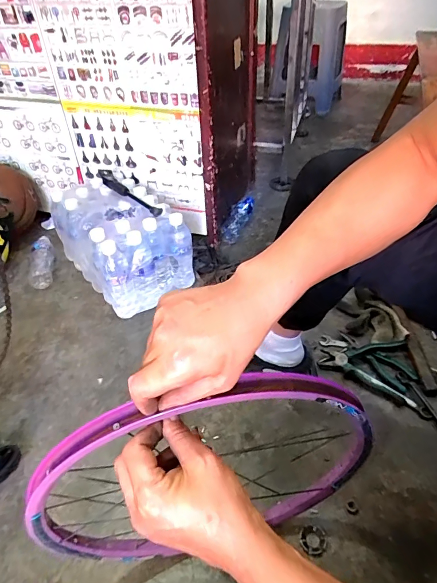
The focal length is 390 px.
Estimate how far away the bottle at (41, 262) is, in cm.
113.9
